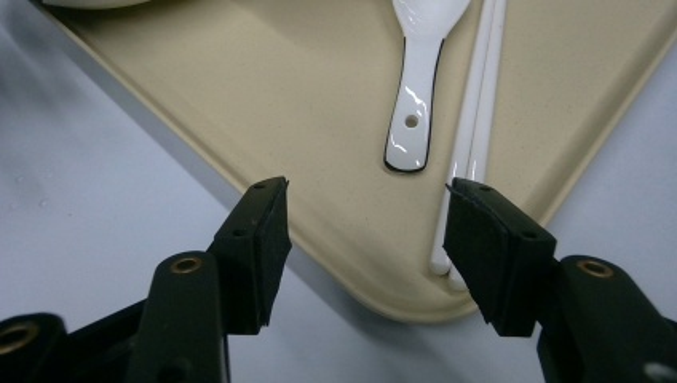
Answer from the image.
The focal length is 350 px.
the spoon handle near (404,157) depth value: 18.5 centimetres
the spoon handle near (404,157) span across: 1.9 centimetres
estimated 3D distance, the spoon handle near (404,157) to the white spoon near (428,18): 9.0 centimetres
